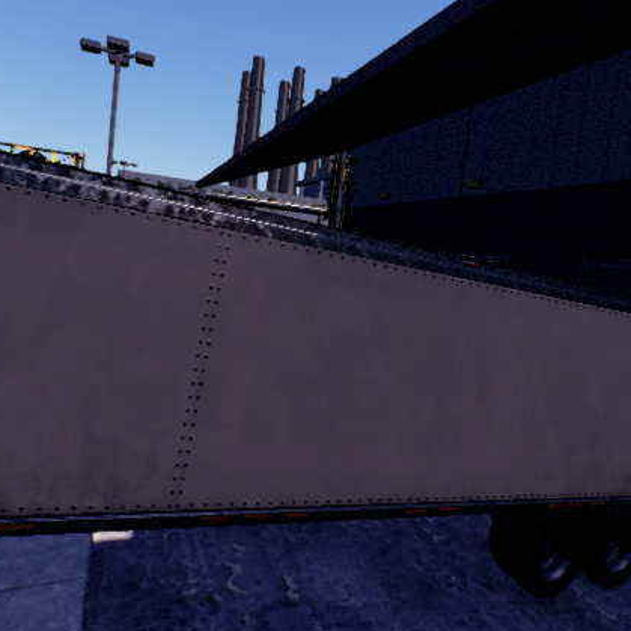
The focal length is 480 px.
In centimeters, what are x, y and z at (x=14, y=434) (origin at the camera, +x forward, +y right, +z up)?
(388, -227, -88)

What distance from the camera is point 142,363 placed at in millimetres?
4116

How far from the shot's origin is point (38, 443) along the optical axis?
13.0 feet

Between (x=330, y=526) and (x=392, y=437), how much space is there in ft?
9.82

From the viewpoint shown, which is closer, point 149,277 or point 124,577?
point 149,277

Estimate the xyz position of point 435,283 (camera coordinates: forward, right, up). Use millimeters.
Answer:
(5010, 1282, 346)

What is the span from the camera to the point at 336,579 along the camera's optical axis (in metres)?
6.25

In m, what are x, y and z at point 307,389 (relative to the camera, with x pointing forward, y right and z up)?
(4.68, -0.06, -0.69)

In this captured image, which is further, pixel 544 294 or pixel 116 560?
pixel 116 560

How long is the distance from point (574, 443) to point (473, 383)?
6.29 ft

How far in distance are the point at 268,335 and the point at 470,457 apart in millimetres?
2837

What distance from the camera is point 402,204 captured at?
1601cm

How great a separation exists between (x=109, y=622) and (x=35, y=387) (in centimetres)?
275

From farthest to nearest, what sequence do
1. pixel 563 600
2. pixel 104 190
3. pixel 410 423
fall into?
pixel 563 600, pixel 410 423, pixel 104 190

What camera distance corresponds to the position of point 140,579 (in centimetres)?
578

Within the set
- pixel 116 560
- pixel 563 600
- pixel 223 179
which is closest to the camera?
pixel 116 560

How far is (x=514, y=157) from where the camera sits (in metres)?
11.2

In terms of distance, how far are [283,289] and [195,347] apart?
919mm

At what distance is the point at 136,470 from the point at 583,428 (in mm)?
5307

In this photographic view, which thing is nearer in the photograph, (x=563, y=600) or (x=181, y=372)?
(x=181, y=372)

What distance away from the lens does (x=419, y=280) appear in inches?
194

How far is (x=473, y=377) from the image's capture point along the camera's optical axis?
5387mm

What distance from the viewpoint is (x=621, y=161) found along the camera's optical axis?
865 centimetres
